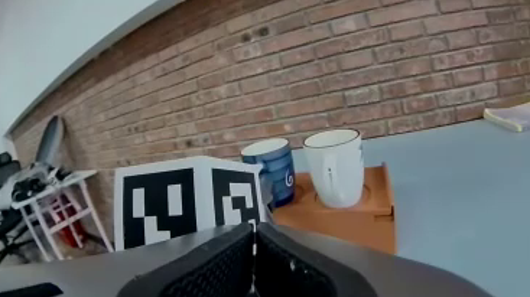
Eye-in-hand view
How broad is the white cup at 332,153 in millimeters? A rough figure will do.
68
